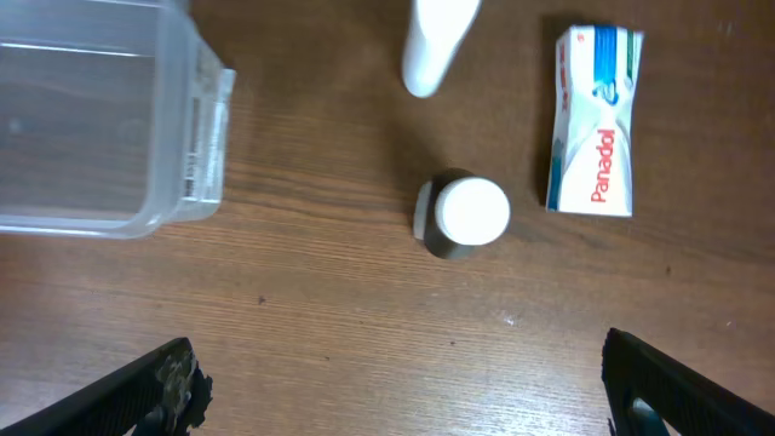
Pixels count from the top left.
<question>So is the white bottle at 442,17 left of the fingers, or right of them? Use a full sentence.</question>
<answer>From the hand's current position, the white bottle at 442,17 is to the right.</answer>
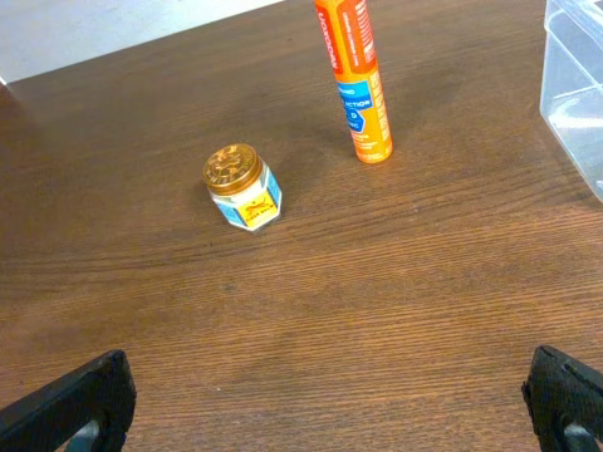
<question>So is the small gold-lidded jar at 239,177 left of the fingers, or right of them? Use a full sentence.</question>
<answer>From the hand's current position, the small gold-lidded jar at 239,177 is to the left.</answer>
